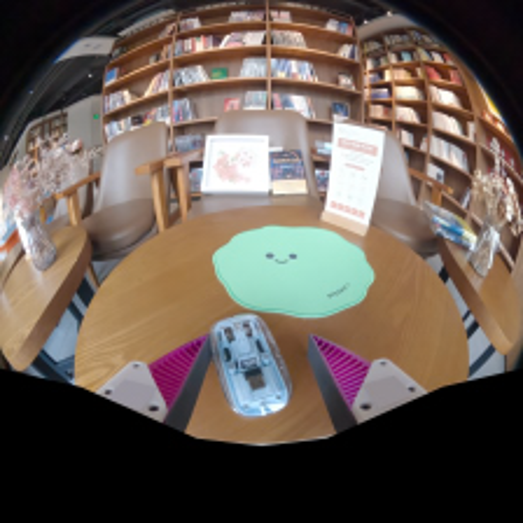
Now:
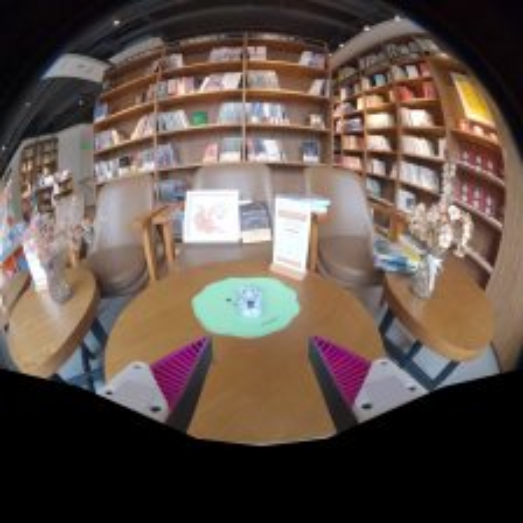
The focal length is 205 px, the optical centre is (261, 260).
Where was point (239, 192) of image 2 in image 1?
[269, 138]
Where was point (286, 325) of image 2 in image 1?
[361, 298]
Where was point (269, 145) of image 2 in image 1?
[297, 101]
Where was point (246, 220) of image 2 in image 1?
[277, 169]
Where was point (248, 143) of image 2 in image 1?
[274, 98]
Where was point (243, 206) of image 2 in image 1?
[274, 153]
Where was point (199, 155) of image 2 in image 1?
[220, 109]
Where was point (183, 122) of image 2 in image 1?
[201, 77]
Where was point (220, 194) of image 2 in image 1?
[247, 139]
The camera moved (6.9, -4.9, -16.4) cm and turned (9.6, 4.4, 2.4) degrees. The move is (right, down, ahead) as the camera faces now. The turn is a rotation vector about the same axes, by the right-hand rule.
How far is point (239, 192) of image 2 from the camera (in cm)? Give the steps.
In image 1: (269, 138)
Lens distortion: too large to triangulate
Estimated depth ≈ 110.9 cm
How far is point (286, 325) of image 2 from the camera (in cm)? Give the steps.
In image 1: (361, 298)
Lens distortion: too large to triangulate
Estimated depth ≈ 41.6 cm
